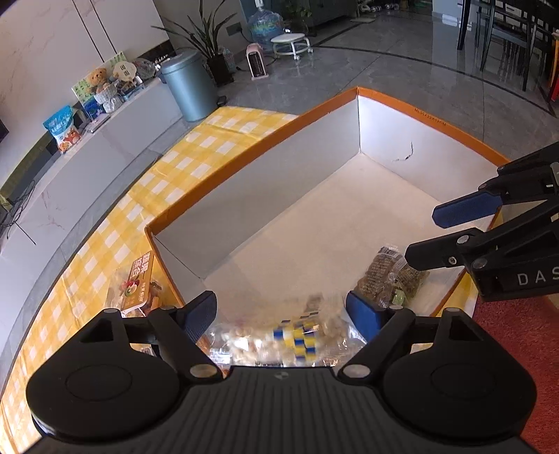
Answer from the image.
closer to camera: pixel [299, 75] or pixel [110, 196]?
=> pixel [110, 196]
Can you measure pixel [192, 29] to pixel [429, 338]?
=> 209.4 cm
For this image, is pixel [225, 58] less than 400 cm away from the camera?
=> yes
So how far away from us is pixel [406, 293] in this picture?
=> 22.2 cm
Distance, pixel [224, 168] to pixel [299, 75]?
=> 157.3 cm
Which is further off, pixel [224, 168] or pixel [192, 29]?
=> pixel [192, 29]
